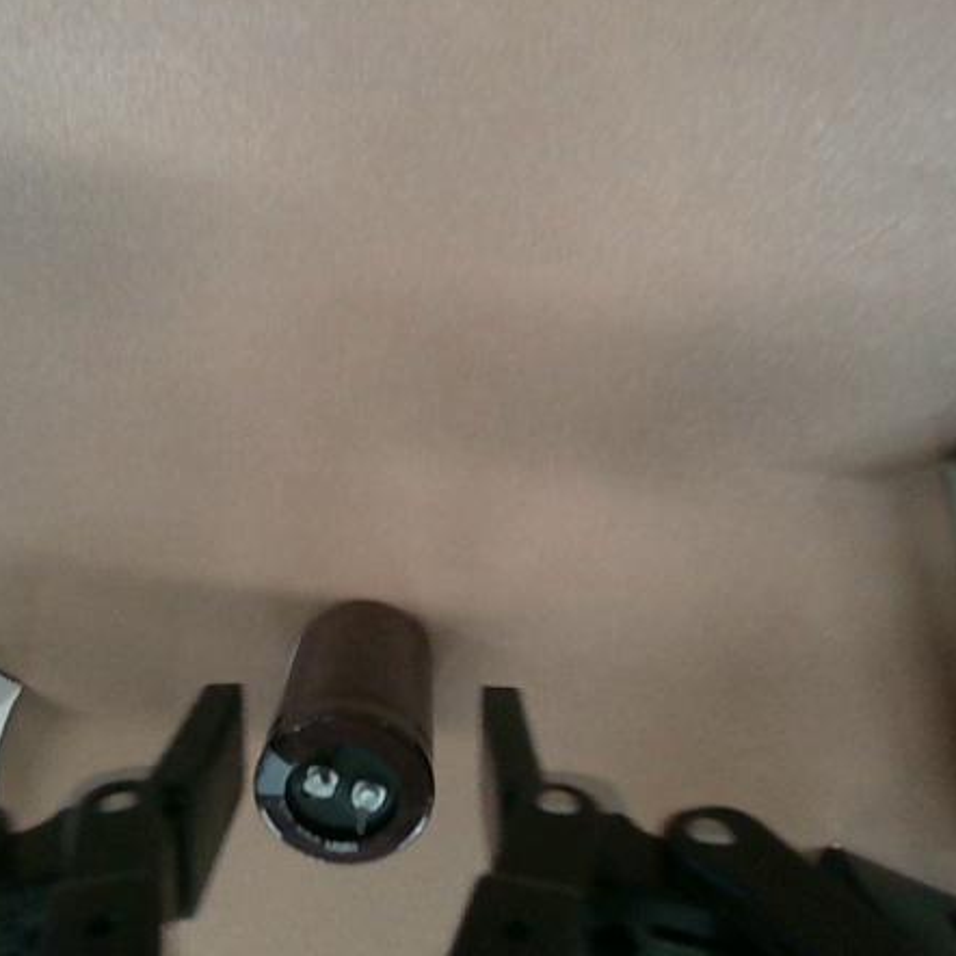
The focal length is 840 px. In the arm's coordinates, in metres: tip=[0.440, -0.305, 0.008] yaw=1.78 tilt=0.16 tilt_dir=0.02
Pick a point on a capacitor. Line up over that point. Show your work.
Capacitor: pixel (347, 732)
Where the gripper would land: (358, 763)
Offset right in the picture ≈ 0.002 m
Offset up in the picture ≈ 0.023 m
Picture right, in the arm's axes = (cos(yaw), sin(yaw)) = (cos(1.78), sin(1.78)) = (-0.208, 0.978)
Picture up, in the arm's axes = (-sin(yaw), cos(yaw)) = (-0.978, -0.208)
Move = offset right * picture right + offset up * picture up = 0.002 * (-0.208, 0.978) + 0.023 * (-0.978, -0.208) = (-0.023, -0.003) m
Goal = tip + move = (0.440, -0.305) + (-0.023, -0.003) = (0.417, -0.308) m
Length of the move = sqrt((-0.023)^2 + (-0.003)^2) = 0.023 m
Lined up before moving (within 0.02 m)? 0.023 >= 0.02, so no
